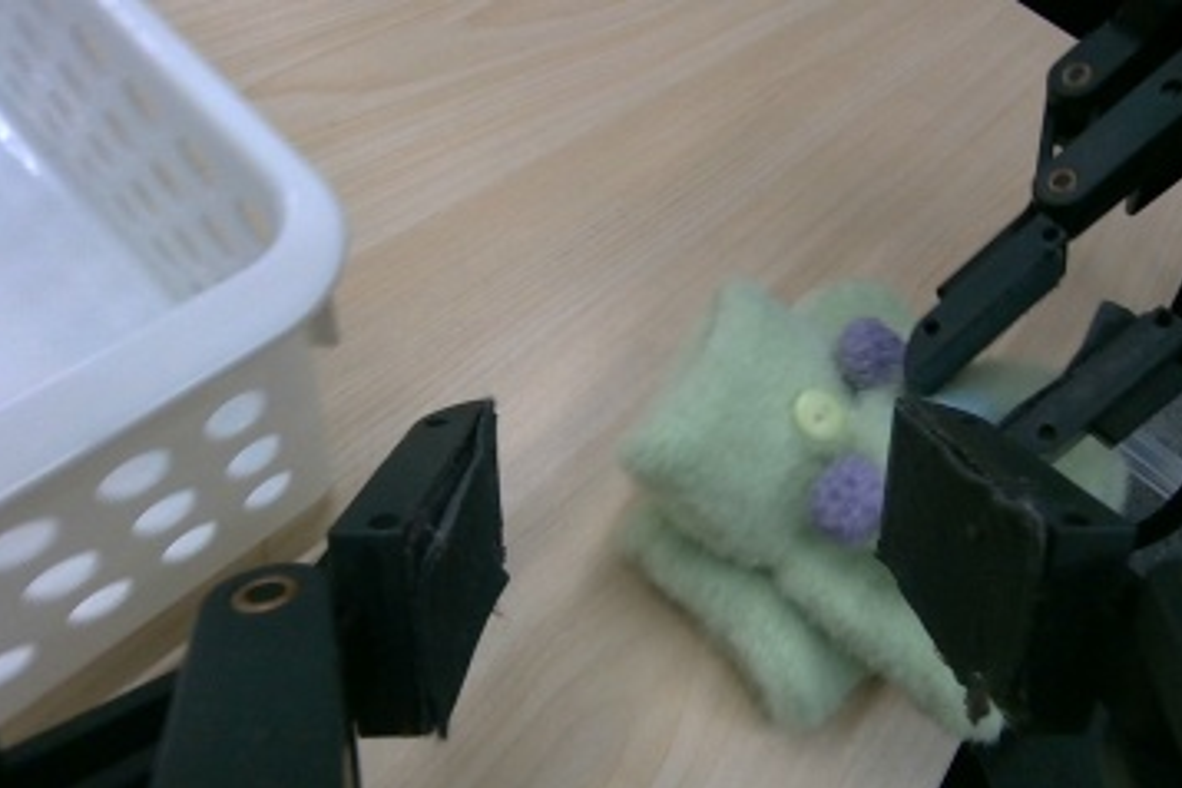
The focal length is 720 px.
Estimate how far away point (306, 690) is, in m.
0.055
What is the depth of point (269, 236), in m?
0.102
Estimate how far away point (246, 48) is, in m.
0.221
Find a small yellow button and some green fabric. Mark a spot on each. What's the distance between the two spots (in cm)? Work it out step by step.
Small yellow button: pixel (822, 415), depth ≈ 14.6 cm
Green fabric: pixel (786, 594), depth ≈ 15.0 cm
Offset in the image plane ≈ 3.8 cm
Depth offset = 15.0 - 14.6 = 0.4 cm
Total distance = √(offset in the image plane² + depth offset²) = √(3.8² + 0.4²) = 3.8 cm
